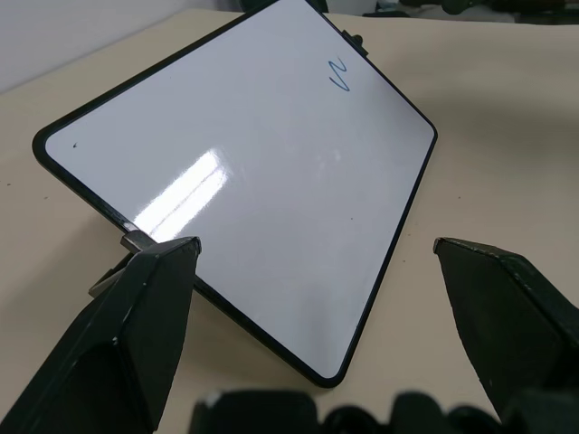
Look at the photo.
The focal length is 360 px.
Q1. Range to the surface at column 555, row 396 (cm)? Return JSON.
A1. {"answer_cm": 5.1}

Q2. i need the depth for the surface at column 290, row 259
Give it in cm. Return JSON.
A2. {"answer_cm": 21.4}

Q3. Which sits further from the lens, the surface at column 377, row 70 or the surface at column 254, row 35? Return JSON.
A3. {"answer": "surface at column 377, row 70"}

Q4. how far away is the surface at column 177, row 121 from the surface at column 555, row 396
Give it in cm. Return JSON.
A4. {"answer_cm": 20.9}

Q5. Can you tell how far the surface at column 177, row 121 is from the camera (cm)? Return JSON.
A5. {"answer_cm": 21.0}

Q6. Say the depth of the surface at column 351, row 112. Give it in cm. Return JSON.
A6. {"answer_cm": 29.9}

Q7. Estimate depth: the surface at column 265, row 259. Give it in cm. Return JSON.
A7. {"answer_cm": 20.5}

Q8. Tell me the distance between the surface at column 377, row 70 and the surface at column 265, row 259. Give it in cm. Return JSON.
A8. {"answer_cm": 24.5}

